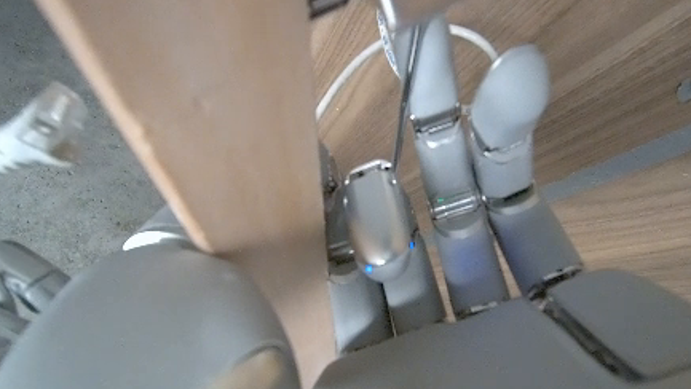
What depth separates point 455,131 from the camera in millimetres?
104

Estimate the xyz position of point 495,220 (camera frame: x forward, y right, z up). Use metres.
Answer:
(0.104, 0.046, -0.008)

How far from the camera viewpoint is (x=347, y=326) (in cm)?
10.0

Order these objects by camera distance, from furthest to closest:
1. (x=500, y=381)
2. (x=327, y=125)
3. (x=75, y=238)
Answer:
(x=75, y=238)
(x=327, y=125)
(x=500, y=381)

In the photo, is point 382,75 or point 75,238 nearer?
point 382,75

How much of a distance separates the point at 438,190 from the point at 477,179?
0.040 ft

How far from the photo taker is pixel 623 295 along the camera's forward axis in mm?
66

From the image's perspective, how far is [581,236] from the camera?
1.114 ft

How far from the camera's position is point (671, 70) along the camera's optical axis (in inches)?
8.98

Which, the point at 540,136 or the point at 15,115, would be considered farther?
the point at 15,115

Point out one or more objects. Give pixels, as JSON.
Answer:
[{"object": "holder", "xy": [190, 115]}, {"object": "white cable plug", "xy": [31, 118]}]

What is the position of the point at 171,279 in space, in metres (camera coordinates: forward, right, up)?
(0.052, -0.025, -0.011)

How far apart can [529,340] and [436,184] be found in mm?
53

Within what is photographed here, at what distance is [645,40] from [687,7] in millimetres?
24

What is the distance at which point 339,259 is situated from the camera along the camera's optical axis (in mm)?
105

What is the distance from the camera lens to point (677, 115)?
0.238 m

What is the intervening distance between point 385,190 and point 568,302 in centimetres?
4.9

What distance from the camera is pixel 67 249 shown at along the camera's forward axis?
0.590 m
